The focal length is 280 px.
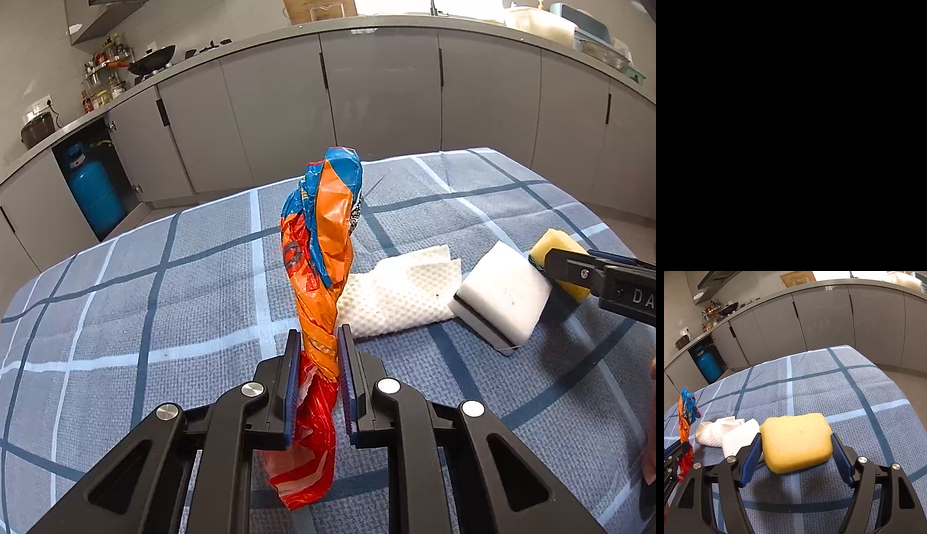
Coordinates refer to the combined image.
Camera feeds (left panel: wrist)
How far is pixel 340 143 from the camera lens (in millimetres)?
1058

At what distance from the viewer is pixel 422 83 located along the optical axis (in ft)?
2.67

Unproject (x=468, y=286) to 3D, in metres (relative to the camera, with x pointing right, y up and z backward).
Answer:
(0.082, -0.011, -0.148)

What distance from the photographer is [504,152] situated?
90.2 centimetres

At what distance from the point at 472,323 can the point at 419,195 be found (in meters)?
0.16

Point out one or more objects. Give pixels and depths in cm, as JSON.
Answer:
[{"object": "checked tablecloth", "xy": [138, 313], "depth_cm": 20.3}, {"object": "crumpled white paper towel", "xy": [400, 290], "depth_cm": 16.5}, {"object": "blue gas cylinder", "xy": [90, 195], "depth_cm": 113.2}, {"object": "white foam sponge", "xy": [504, 295], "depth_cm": 13.9}]

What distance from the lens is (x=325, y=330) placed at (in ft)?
0.38

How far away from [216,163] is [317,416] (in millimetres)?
1363

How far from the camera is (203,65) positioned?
86.6 centimetres

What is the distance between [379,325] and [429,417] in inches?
3.67

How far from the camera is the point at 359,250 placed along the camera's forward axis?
218mm

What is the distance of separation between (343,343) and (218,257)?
0.17 metres

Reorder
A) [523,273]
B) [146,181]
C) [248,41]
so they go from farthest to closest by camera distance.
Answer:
1. [146,181]
2. [248,41]
3. [523,273]

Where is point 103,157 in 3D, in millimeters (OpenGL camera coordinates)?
(-1376, 680, -1209)

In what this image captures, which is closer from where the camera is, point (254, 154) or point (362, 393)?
point (362, 393)

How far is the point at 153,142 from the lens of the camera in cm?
116.0

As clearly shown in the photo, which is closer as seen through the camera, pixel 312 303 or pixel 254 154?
pixel 312 303

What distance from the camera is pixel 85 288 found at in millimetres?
240
